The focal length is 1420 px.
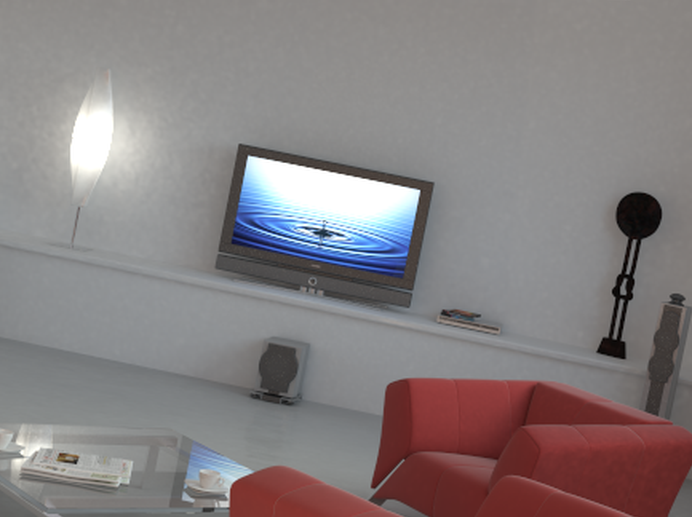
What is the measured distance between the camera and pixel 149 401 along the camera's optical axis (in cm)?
841

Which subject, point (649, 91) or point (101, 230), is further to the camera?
point (101, 230)

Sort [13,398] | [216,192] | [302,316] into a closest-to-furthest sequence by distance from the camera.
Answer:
1. [13,398]
2. [302,316]
3. [216,192]

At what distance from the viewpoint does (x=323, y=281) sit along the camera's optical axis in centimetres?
972

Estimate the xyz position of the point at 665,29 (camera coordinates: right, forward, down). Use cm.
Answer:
(219, 955, -158)

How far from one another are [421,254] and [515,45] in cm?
159

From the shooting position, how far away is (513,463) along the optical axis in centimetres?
567

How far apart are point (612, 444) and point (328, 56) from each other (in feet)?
15.8

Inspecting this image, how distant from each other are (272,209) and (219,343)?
99 centimetres

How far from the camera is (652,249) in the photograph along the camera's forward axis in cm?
961

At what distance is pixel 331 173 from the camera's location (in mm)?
9693

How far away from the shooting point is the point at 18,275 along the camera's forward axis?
968 cm

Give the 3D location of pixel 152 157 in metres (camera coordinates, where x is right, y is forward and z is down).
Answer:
(-1.34, 10.13, -0.71)

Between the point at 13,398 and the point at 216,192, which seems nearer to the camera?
the point at 13,398

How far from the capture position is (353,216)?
31.8 ft

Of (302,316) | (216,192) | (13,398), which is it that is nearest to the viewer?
(13,398)

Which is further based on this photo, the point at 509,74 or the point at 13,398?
the point at 509,74

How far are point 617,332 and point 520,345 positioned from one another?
0.78 meters

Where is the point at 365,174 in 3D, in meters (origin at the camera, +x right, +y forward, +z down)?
(0.13, 9.65, -0.57)

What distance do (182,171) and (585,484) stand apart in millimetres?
5067

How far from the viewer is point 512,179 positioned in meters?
9.75

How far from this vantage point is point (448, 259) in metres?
9.83

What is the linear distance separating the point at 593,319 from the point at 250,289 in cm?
236
